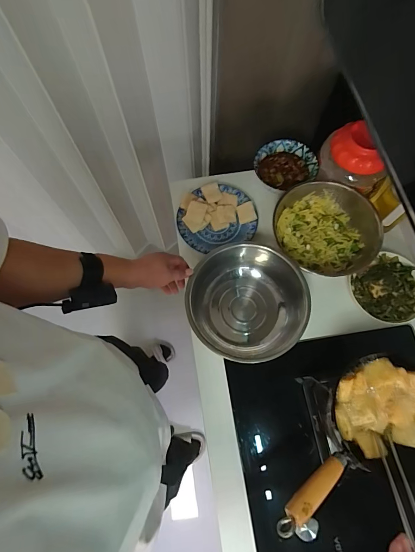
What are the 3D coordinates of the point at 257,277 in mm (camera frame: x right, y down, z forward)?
(119, 3, 737)

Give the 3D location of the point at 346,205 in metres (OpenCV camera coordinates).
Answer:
(0.357, -0.181, 0.793)

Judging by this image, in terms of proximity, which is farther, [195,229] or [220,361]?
[220,361]

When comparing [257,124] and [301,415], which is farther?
[257,124]

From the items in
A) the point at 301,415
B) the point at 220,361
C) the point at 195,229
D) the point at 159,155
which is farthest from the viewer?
the point at 159,155

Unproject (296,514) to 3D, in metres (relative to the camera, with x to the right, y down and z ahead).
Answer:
(0.127, 0.340, 0.440)

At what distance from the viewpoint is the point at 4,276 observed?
1.448ft

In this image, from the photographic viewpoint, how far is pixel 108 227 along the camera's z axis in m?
1.342

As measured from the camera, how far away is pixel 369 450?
1.776 ft

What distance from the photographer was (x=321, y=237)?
30.74 inches

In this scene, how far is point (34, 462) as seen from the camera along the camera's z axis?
246mm

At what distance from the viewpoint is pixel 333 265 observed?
76.6 cm

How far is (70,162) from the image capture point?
1.098 m

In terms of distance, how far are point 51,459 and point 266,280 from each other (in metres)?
0.550

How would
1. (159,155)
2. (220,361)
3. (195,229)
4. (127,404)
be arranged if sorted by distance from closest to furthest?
1. (127,404)
2. (195,229)
3. (220,361)
4. (159,155)

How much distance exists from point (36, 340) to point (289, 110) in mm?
1118

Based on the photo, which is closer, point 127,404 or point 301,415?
point 127,404

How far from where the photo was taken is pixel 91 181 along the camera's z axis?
46.34 inches

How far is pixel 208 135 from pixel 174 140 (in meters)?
0.140

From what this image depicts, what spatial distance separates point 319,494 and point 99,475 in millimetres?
331

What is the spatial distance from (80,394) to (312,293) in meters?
0.538

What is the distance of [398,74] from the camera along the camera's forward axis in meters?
0.424

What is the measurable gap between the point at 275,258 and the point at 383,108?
0.328m
